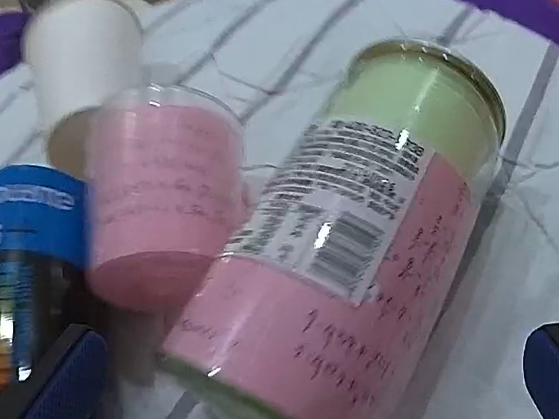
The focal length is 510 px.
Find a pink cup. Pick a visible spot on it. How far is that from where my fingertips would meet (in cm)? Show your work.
Where the fingertips would meet: at (310, 315), depth ≈ 13.1 cm
Pink cup: at (166, 149), depth ≈ 16.9 cm
Ahead = object depth - fingertip depth = 16.9 - 13.1 = 3.8 cm
Right of the fingertips ≈ -4.9 cm
Down from the fingertips ≈ -4.6 cm
Total distance = √(ahead² + right² + down²) = √(3.8² + (-4.9)² + (-4.6)²) = 7.7 cm
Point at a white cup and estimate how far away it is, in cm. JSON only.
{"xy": [84, 42], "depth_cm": 23.1}
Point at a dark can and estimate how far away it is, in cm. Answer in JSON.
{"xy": [20, 289], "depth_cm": 14.3}
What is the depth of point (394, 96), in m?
0.153
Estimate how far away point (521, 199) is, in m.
0.193
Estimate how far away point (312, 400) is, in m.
0.106
